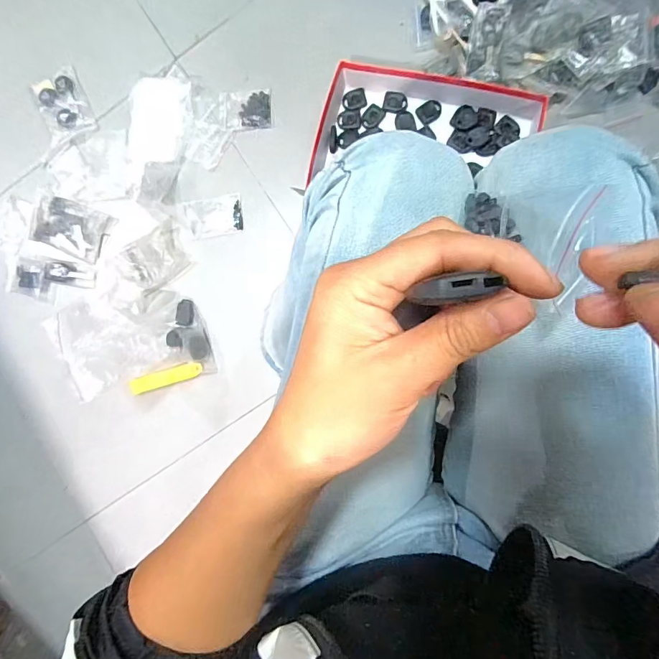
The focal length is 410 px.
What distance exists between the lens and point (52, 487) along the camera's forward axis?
742 millimetres

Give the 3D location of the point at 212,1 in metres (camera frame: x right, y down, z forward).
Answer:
(-0.215, -0.603, 0.756)

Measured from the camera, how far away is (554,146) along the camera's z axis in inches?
9.60

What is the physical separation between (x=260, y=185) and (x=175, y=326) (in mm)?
279

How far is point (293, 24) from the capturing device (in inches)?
29.04

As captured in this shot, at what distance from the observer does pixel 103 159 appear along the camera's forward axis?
2.370ft

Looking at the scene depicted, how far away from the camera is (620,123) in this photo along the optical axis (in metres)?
0.631

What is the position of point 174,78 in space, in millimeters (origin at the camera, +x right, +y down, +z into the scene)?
(-271, -438, 717)

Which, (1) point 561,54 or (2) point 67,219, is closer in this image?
(1) point 561,54

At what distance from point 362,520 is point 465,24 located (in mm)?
722

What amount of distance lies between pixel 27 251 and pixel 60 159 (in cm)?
17.7

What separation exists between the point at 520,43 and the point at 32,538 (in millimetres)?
1166

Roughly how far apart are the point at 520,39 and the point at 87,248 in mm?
786

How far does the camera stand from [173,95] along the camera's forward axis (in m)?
0.706

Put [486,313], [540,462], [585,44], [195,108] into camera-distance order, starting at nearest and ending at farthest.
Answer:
[486,313]
[540,462]
[585,44]
[195,108]

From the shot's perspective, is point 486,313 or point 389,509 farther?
point 389,509

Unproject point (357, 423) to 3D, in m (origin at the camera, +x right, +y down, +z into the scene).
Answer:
(0.010, 0.033, 0.142)

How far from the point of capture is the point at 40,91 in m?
0.736

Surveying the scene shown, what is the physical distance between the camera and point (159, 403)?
0.740 meters

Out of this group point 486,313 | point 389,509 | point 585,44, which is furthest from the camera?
point 585,44

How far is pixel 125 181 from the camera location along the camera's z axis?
2.309ft

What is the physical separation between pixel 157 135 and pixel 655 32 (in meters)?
0.783
